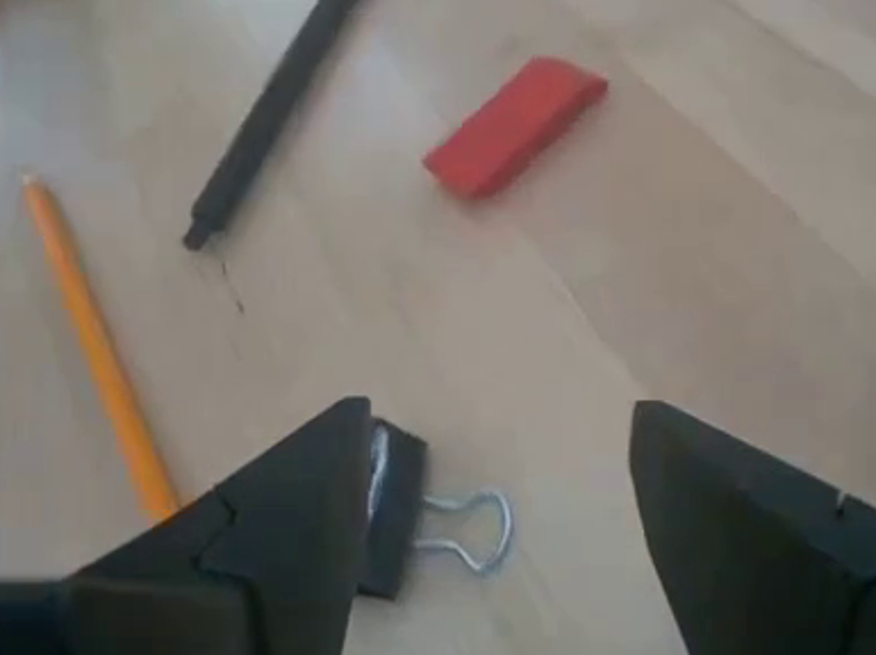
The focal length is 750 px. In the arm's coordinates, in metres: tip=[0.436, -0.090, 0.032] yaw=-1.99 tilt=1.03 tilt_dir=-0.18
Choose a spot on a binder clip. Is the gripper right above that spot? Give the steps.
Binder clip: pixel (440, 524)
Spot straight below the gripper: (574, 528)
Gap right in the picture ~ -0.027 m
Gap up in the picture ~ 0.004 m
Picture right, in the arm's axes = (cos(yaw), sin(yaw)) = (cos(-1.99), sin(-1.99)) = (-0.407, -0.913)
Picture up, in the arm's axes = (-sin(yaw), cos(yaw)) = (0.913, -0.407)
Move = gap right * picture right + gap up * picture up = -0.027 * (-0.407, -0.913) + 0.004 * (0.913, -0.407) = (0.015, 0.023) m
New position = tip + move = (0.436, -0.090) + (0.015, 0.023) = (0.451, -0.067) m
Length of the move = sqrt(0.015**2 + 0.023**2) = 0.027 m
Lined up (within 0.02 m)? 0.027 >= 0.02, so no
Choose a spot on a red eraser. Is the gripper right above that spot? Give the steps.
Red eraser: pixel (513, 128)
Spot straight below the gripper: (574, 528)
Gap right in the picture ~ -0.004 m
Gap up in the picture ~ 0.102 m
Picture right, in the arm's axes = (cos(yaw), sin(yaw)) = (cos(-1.99), sin(-1.99)) = (-0.407, -0.913)
Picture up, in the arm's axes = (-sin(yaw), cos(yaw)) = (0.913, -0.407)
Move = gap right * picture right + gap up * picture up = -0.004 * (-0.407, -0.913) + 0.102 * (0.913, -0.407) = (0.095, -0.038) m
New position = tip + move = (0.436, -0.090) + (0.095, -0.038) = (0.531, -0.128) m
Length of the move = sqrt(0.095**2 + (-0.038)**2) = 0.102 m
Lined up (within 0.02 m)? 0.102 >= 0.02, so no
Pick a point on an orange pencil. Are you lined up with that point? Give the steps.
Orange pencil: pixel (98, 353)
Spot straight below the gripper: (574, 528)
Gap right in the picture ~ -0.124 m
Gap up in the picture ~ 0.062 m
Picture right, in the arm's axes = (cos(yaw), sin(yaw)) = (cos(-1.99), sin(-1.99)) = (-0.407, -0.913)
Picture up, in the arm's axes = (-sin(yaw), cos(yaw)) = (0.913, -0.407)
Move = gap right * picture right + gap up * picture up = -0.124 * (-0.407, -0.913) + 0.062 * (0.913, -0.407) = (0.107, 0.088) m
New position = tip + move = (0.436, -0.090) + (0.107, 0.088) = (0.543, -0.002) m
Length of the move = sqrt(0.107**2 + 0.088**2) = 0.139 m
Lined up (within 0.02 m)? 0.139 >= 0.02, so no
